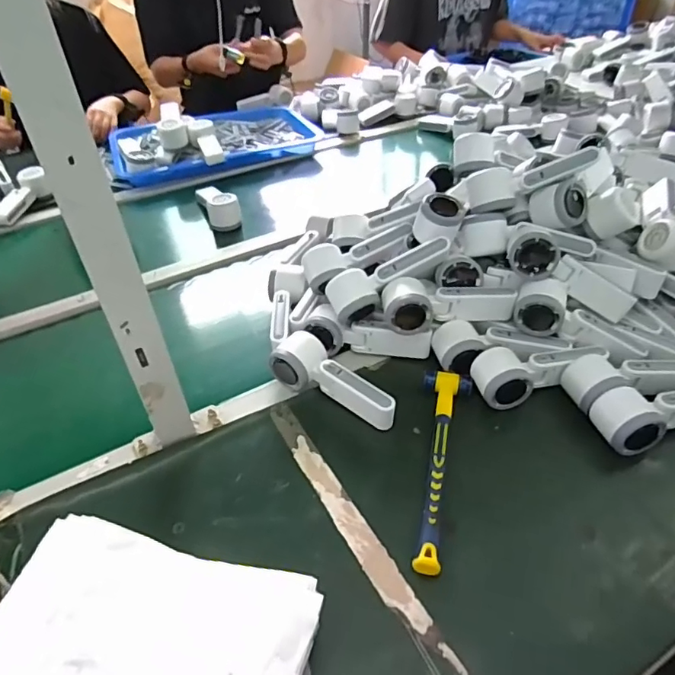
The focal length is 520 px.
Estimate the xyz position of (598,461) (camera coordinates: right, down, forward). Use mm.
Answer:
(286, 135, 570)

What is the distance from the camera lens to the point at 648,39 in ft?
4.789

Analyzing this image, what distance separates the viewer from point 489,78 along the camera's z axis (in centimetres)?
134.6

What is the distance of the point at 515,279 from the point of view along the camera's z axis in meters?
0.661

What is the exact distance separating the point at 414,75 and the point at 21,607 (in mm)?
1507

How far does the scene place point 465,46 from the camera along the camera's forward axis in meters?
1.845

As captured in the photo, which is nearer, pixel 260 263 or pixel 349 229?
pixel 349 229

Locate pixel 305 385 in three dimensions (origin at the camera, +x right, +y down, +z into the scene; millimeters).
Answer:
(-40, 58, 632)

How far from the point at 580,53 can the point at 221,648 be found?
176.8 cm

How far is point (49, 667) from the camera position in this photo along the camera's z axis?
0.371 meters

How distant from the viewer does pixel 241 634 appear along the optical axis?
398 mm

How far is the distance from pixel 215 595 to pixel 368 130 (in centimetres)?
118.7

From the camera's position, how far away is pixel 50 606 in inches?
15.58

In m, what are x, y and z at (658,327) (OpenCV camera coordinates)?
(0.407, -0.012, 0.658)

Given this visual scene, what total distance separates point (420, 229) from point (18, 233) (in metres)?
0.832

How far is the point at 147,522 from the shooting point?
508mm

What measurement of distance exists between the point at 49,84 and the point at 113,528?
353mm

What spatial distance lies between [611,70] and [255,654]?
1.599 m

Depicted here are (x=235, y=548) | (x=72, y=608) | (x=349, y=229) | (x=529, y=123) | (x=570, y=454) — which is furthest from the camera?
(x=529, y=123)

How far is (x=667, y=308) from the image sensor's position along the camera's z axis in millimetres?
687

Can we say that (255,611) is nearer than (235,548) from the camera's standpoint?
Yes

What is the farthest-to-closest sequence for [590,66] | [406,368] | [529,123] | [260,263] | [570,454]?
[590,66] → [529,123] → [260,263] → [406,368] → [570,454]
